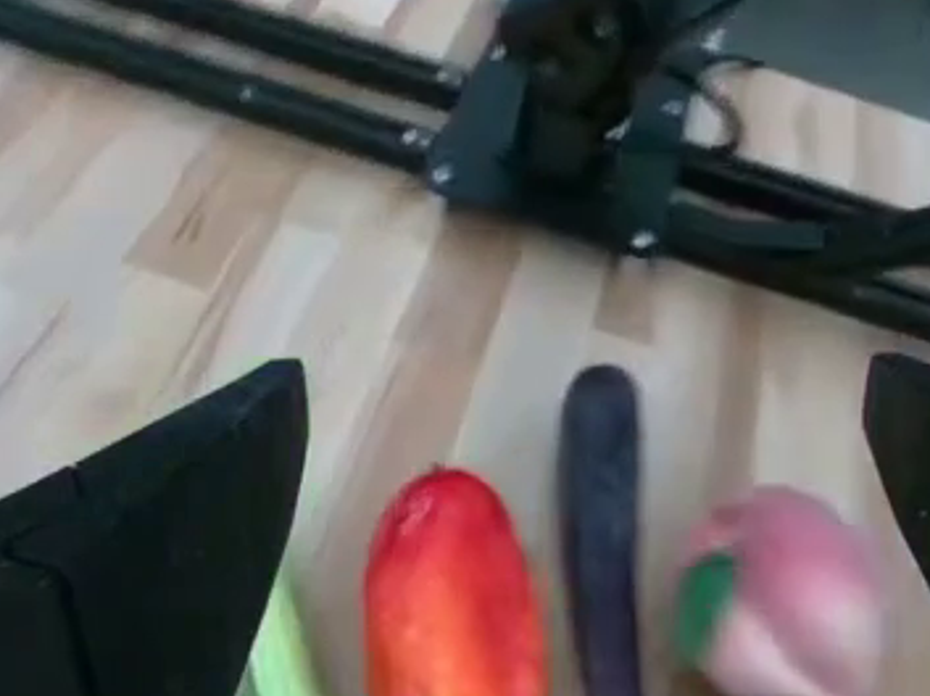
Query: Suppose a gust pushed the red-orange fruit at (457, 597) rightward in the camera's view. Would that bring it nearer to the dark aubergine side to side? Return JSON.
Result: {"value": "yes"}
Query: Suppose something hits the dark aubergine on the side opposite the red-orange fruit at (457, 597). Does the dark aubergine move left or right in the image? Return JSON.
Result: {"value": "left"}
